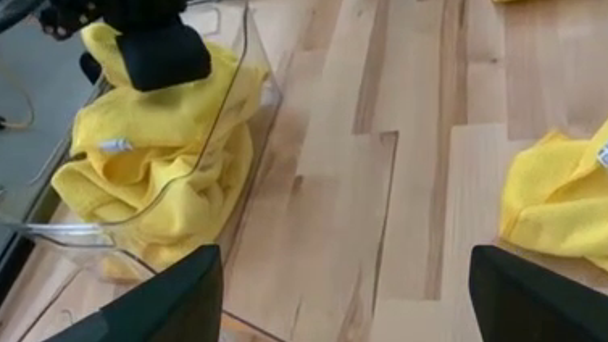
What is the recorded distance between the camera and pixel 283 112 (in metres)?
0.523

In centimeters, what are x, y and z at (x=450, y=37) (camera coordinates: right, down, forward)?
(14.1, -12.8, 50.5)

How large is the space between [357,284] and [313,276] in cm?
3.5

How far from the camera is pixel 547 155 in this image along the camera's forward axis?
1.204 feet

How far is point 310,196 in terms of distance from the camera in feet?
1.449

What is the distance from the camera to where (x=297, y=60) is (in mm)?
568

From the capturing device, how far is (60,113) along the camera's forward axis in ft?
8.001

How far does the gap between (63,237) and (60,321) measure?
7.6 cm

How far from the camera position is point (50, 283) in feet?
1.603

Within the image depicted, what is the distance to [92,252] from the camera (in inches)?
18.39

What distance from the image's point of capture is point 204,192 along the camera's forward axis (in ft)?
1.373

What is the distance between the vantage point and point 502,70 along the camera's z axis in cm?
45.3

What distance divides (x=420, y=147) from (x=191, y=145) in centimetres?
18.5

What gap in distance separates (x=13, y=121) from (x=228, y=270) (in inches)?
100.71

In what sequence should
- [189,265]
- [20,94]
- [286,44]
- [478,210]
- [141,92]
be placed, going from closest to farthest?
1. [189,265]
2. [478,210]
3. [141,92]
4. [286,44]
5. [20,94]

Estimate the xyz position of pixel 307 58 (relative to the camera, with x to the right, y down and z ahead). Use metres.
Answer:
(0.003, -0.120, 0.564)

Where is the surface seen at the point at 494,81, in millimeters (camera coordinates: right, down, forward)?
(163, -76, 448)

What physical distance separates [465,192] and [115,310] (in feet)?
1.142

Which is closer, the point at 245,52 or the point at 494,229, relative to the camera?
the point at 494,229

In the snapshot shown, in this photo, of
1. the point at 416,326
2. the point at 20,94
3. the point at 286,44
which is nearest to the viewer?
the point at 416,326

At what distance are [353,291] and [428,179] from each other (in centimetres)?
10.7

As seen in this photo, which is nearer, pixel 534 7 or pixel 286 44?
pixel 534 7

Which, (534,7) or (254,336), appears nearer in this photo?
(254,336)
